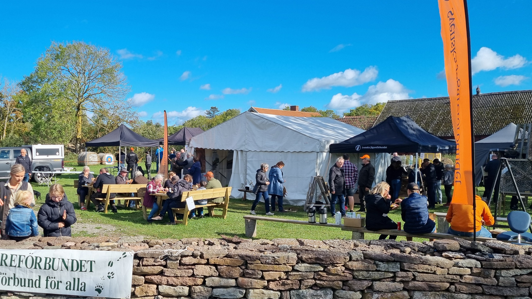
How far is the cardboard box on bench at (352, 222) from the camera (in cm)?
644.1
